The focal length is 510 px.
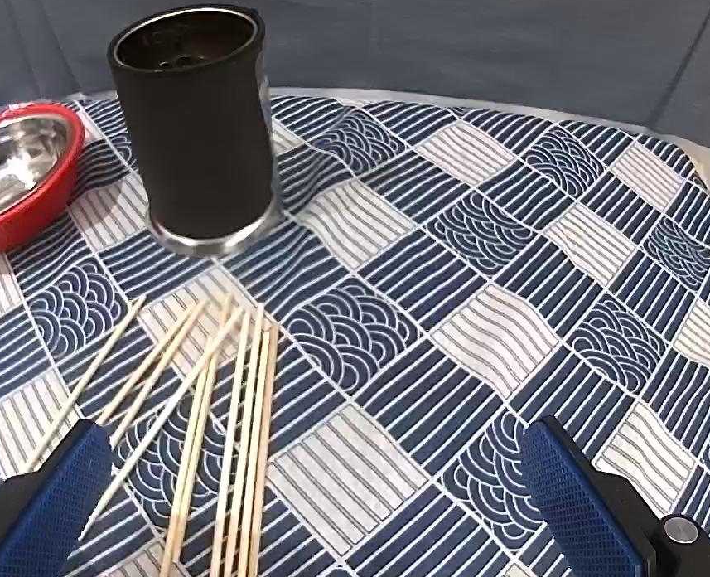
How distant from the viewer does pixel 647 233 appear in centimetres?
43.4

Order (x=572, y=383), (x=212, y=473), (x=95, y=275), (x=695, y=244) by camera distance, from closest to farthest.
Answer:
(x=212, y=473) < (x=572, y=383) < (x=95, y=275) < (x=695, y=244)

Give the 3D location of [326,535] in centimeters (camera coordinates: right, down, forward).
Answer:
(-1.4, 14.5, 27.4)

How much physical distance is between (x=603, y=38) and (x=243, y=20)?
36.6 cm

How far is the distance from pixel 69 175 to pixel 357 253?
9.93 inches

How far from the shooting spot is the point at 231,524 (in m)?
0.27

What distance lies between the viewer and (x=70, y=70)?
48.9 cm

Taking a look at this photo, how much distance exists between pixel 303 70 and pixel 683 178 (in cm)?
44.0

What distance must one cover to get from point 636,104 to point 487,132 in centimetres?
19.7

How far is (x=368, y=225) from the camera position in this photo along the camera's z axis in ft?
1.37

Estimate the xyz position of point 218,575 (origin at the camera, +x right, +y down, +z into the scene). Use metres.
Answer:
(-0.075, 0.166, 0.253)

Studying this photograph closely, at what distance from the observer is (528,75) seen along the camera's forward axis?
0.49 meters

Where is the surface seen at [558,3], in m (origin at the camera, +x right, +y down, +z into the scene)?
(0.206, -0.276, 0.416)

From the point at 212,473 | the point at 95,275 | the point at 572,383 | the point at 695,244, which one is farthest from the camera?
the point at 695,244

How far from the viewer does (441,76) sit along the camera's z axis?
503 mm

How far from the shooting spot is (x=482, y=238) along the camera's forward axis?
0.42 metres

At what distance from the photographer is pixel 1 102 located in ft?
1.70

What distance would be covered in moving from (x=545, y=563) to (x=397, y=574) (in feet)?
0.30

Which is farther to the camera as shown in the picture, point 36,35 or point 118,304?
point 36,35

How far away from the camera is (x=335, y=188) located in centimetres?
43.2

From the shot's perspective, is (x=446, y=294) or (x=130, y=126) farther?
(x=446, y=294)

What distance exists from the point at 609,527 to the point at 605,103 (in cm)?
55.5

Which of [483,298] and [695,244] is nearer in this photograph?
[483,298]
